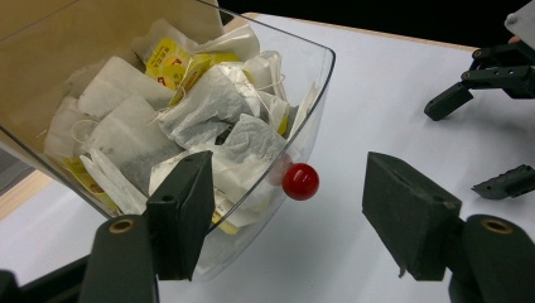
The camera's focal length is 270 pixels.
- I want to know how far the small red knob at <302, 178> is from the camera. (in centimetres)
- 12.1 cm
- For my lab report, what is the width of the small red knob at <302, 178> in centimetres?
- 1.6 cm
